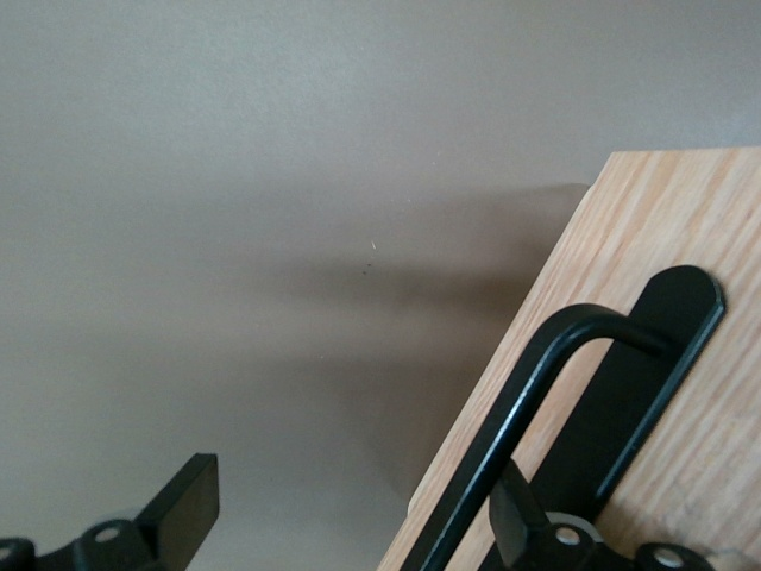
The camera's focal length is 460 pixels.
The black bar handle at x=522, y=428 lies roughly 6.4 centimeters from the fingertips.
